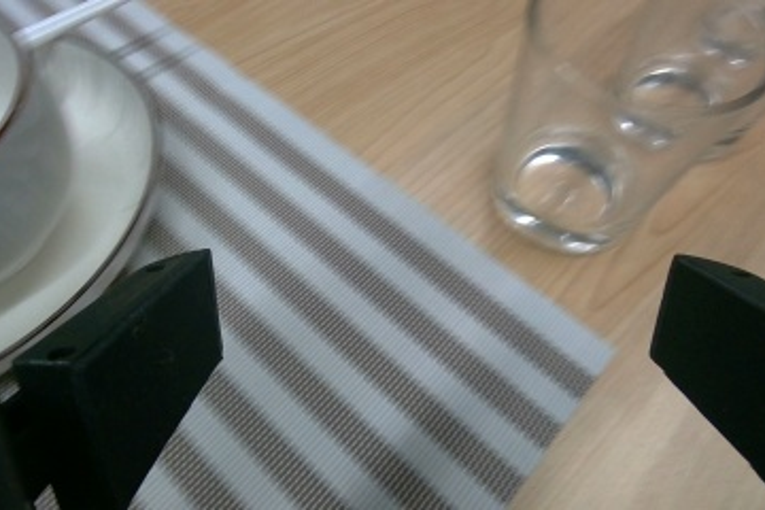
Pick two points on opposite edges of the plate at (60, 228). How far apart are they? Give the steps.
Actual span ~ 13.0 cm
Endpoints: (2, 372), (123, 73)
Span in pixels = sqrt((123 - 2)**2 + (372 - 73)**2) = 323 px
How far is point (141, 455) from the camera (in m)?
0.066
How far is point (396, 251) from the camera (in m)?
0.196
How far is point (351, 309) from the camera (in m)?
0.183
